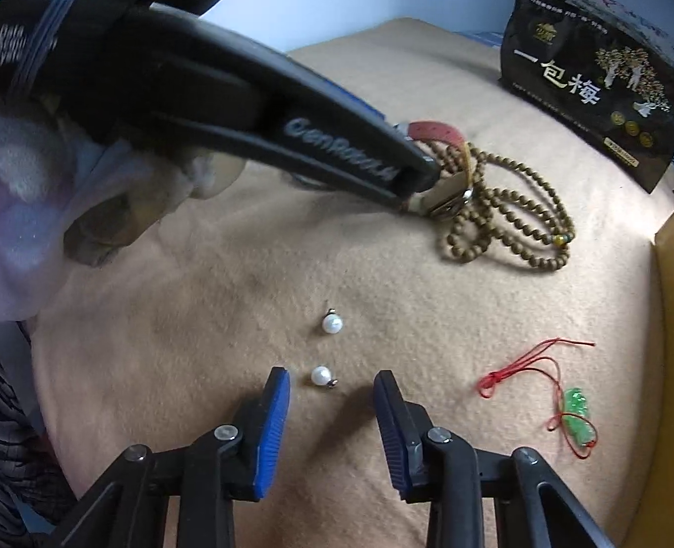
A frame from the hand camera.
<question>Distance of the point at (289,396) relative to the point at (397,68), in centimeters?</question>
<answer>36 centimeters.</answer>
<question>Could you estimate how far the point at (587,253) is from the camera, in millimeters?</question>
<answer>149 millimeters.</answer>
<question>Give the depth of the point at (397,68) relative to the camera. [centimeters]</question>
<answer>30 centimeters.</answer>
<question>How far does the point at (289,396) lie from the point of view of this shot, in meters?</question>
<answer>0.12 meters.</answer>
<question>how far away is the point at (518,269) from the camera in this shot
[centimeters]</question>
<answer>15 centimeters.</answer>
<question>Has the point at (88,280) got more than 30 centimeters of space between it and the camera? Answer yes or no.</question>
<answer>No.</answer>
